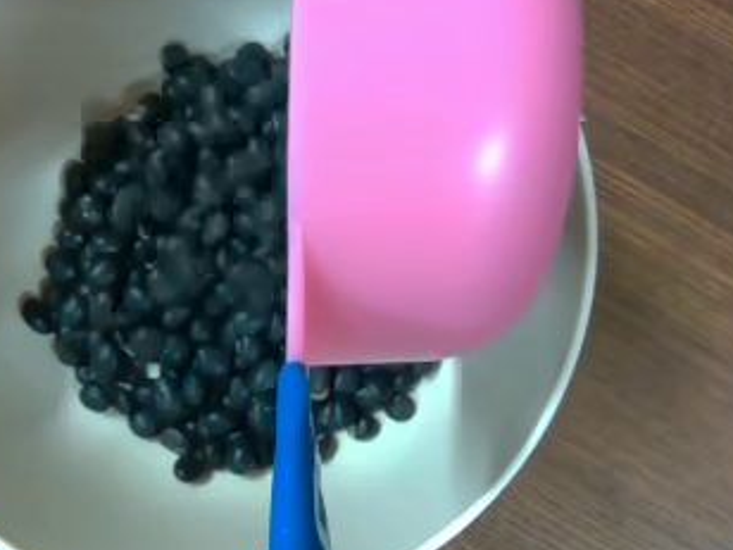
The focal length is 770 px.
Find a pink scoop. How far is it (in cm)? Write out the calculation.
Location: (439, 39)
Edges: (291, 128), (577, 128)
Size in the image = 577 − 291 = 286 px
Physical size ≈ 3.8 cm
Depth = focal length × physical size / size in the image = 770 × 3.8 / 286 = 10.2 cm
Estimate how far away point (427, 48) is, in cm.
10.0
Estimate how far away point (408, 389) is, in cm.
22.3
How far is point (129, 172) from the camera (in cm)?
22.2
